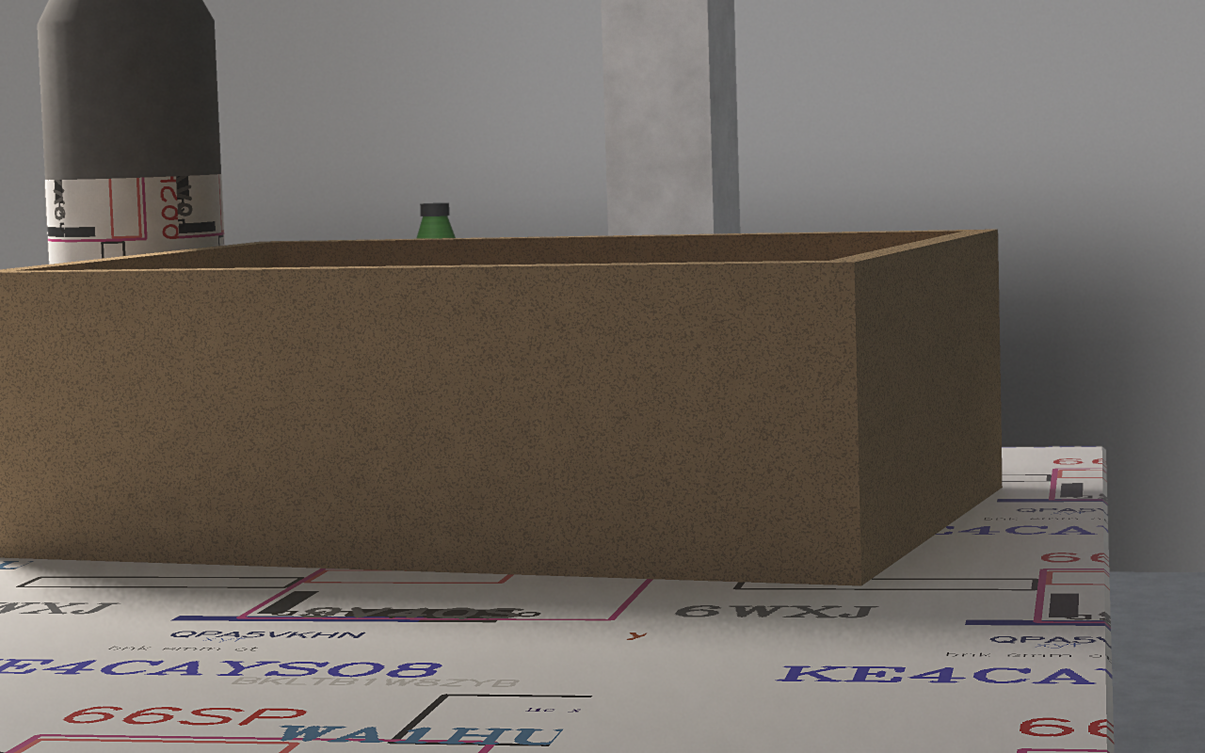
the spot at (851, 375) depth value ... 37 inches
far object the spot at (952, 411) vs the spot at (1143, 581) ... the spot at (1143, 581)
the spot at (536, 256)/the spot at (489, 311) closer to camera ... the spot at (489, 311)
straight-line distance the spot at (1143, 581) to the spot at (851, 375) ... 186 inches
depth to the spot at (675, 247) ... 48 inches
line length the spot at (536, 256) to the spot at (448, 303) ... 10 inches
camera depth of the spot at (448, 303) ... 39 inches
